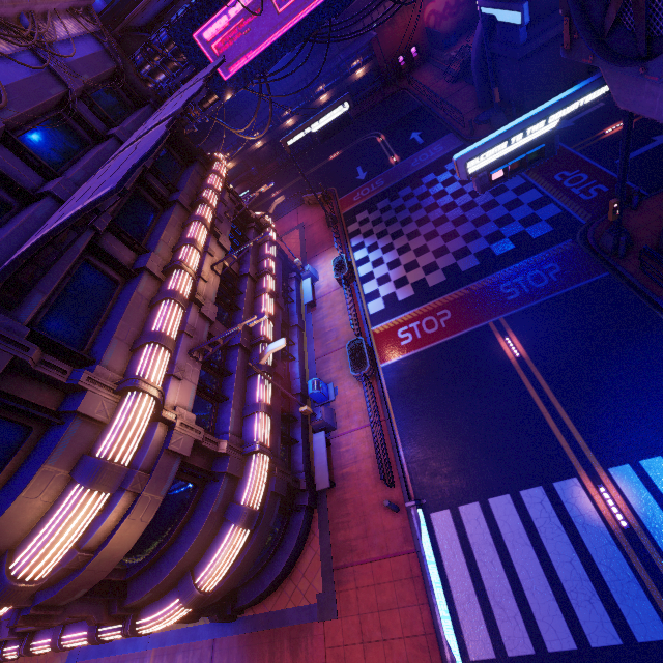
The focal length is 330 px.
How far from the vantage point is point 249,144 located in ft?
148

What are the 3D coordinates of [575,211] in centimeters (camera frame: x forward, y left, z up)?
(1634, -1203, 590)

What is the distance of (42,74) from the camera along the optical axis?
1066 cm

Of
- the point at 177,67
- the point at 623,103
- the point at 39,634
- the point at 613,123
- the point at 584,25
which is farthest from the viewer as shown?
the point at 177,67

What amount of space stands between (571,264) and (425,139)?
19104mm

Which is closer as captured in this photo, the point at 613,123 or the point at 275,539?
the point at 275,539

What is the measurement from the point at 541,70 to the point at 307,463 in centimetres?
2762

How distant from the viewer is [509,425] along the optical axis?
12.3m

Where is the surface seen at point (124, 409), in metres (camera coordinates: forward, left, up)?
(7.76, 4.84, -1.83)

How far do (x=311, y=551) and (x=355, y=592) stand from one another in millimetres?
2281

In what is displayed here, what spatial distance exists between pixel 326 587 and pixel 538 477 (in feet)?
27.6

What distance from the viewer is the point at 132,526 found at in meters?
8.24

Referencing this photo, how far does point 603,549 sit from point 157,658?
1710cm

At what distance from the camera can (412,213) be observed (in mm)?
22953

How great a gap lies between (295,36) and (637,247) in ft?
69.1

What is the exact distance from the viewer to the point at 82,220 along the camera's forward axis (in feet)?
30.8

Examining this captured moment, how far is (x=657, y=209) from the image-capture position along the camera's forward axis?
555 inches

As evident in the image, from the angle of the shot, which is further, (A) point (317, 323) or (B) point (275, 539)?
(A) point (317, 323)

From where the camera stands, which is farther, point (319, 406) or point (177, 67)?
point (177, 67)

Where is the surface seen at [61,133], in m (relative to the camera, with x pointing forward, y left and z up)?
(11.27, 9.18, 6.75)

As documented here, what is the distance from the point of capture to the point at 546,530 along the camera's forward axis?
33.3 ft

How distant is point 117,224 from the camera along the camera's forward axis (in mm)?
11039

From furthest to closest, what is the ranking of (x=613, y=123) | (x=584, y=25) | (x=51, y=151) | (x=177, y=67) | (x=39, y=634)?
(x=177, y=67) → (x=613, y=123) → (x=39, y=634) → (x=51, y=151) → (x=584, y=25)
